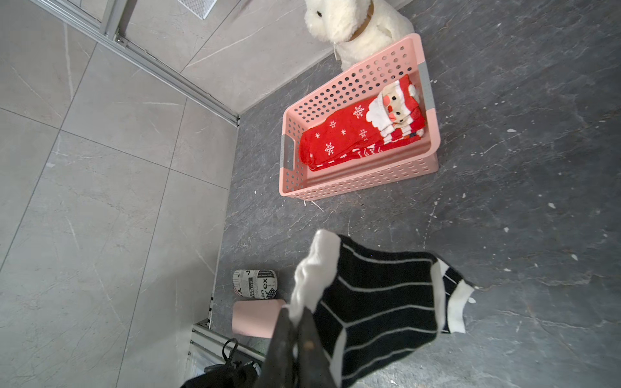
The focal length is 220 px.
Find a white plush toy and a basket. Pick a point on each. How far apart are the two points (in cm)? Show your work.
White plush toy: pixel (354, 26), depth ≈ 33.1 cm
Basket: pixel (410, 160), depth ≈ 30.1 cm
Gap in the image plane ≈ 20.8 cm
Depth gap = 33.1 − 30.1 = 3.0 cm
Total distance = √(gap in the image plane² + depth gap²) = √(20.8² + 3.0²) = 21.0 cm
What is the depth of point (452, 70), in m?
0.38
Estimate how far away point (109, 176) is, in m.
0.59
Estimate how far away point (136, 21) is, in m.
0.59
